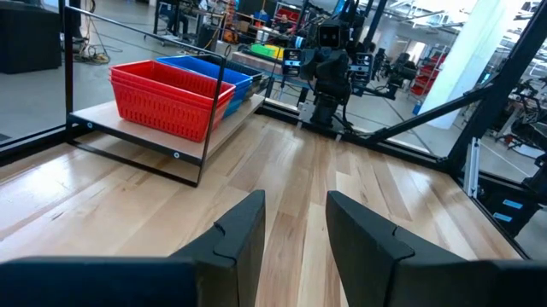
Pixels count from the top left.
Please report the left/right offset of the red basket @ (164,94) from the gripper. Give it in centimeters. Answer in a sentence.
The lateral move that lines the hand up with the red basket @ (164,94) is 16.1 cm left.
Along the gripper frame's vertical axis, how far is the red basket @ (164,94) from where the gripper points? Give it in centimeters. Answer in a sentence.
According to the wrist camera, the red basket @ (164,94) sits relative to the claw's center line at 0.7 cm up.
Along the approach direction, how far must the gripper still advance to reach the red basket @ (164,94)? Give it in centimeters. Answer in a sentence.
In the gripper's forward direction, the gap from the tips to the red basket @ (164,94) measures 28.2 cm.
